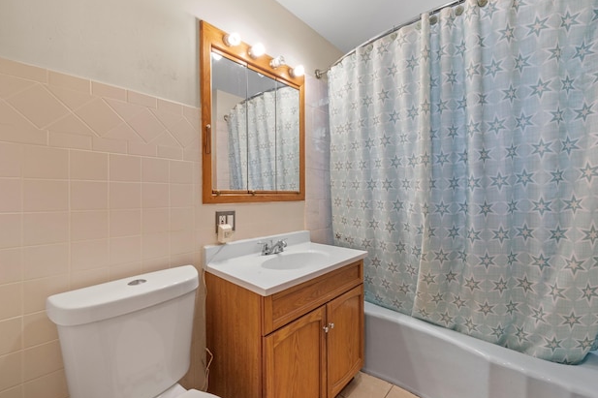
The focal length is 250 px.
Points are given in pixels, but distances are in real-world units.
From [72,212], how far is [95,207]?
7 centimetres

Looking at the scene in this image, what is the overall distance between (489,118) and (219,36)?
1.44m

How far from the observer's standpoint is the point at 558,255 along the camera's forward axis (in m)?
1.09

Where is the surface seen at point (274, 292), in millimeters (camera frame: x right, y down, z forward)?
(-93, 362, 974)

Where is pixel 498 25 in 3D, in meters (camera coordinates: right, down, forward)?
(0.96, -0.83, 1.18)

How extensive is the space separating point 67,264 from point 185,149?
0.61 m

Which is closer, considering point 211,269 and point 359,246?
point 211,269

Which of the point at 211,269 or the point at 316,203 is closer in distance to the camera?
the point at 211,269

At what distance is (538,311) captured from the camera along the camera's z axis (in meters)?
1.15

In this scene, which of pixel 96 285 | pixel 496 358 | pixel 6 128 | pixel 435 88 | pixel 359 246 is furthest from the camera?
pixel 359 246

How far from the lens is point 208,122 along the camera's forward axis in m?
1.26

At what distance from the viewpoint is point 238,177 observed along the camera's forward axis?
1.42 metres

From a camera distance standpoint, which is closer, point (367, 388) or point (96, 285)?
point (96, 285)

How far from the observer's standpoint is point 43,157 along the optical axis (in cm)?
85

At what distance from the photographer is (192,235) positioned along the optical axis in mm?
1217

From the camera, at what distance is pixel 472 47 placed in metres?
1.24

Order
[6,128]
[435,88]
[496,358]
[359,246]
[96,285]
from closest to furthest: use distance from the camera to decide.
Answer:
[6,128] → [96,285] → [496,358] → [435,88] → [359,246]

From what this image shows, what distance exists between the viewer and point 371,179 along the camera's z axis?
1.70m

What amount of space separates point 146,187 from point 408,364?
5.46ft

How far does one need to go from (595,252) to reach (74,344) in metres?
1.91

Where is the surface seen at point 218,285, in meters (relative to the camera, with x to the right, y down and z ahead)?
(-0.37, 0.40, 1.18)

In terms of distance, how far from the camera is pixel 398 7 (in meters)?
1.62

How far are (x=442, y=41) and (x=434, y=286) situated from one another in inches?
53.3
